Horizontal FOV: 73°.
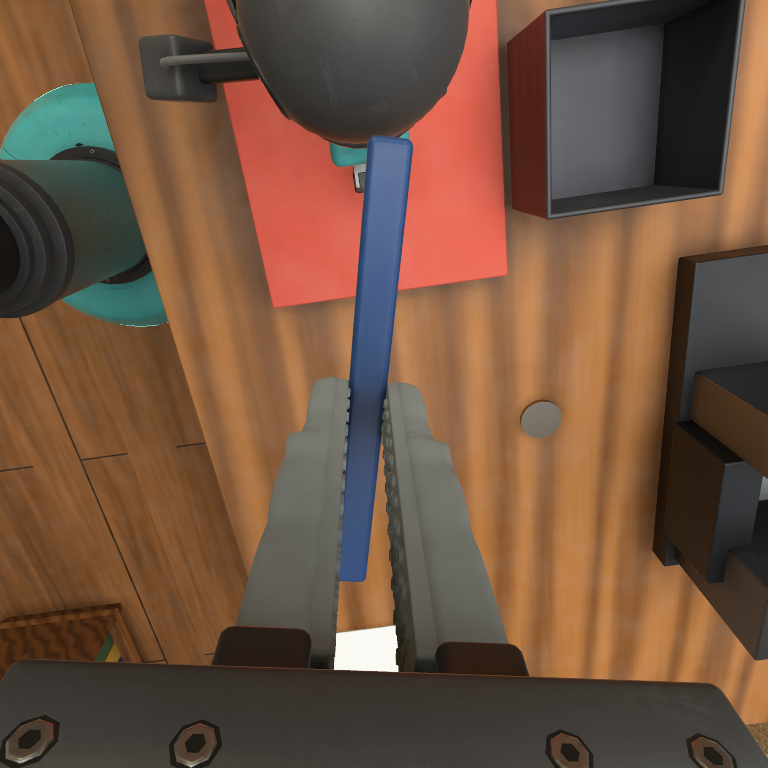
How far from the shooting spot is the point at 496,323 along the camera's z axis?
0.47 meters

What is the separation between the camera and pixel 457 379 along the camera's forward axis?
492mm

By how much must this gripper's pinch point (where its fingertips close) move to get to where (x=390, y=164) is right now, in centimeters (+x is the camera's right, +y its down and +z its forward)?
(0.8, -6.4, -3.2)

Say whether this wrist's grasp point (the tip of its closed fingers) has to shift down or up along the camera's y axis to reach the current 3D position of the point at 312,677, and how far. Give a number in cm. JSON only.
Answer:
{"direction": "down", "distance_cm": 2.6}

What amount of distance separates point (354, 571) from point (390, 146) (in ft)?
0.47

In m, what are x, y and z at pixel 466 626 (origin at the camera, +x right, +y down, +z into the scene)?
(0.012, 0.036, 0.078)

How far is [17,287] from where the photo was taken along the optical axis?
0.51 meters

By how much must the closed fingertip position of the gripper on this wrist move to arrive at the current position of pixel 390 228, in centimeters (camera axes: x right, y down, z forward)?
(0.8, -4.9, -2.6)

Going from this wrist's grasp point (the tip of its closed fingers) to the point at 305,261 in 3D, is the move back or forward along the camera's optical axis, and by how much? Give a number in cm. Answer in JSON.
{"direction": "forward", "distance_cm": 25.4}

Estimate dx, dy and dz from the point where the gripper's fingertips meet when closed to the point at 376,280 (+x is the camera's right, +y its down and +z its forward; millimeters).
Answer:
(4, -36, -21)

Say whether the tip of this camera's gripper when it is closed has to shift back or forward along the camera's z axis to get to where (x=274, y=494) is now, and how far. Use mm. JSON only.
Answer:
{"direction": "back", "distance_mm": 64}

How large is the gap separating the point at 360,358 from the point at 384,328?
0.039 feet

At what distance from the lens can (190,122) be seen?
1.311 feet

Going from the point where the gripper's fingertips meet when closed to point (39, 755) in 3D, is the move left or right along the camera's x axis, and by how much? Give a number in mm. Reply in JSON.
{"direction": "left", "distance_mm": 26}

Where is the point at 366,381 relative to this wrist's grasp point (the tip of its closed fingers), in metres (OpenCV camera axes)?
(0.000, -0.007, -0.009)

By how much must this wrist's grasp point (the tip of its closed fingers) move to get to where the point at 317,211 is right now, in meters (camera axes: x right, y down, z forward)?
(-0.047, -0.142, 0.239)

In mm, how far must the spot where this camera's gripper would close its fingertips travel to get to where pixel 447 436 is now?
358

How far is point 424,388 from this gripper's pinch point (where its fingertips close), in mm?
330

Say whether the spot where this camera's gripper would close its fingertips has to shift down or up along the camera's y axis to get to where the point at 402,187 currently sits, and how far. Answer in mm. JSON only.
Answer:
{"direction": "up", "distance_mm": 59}
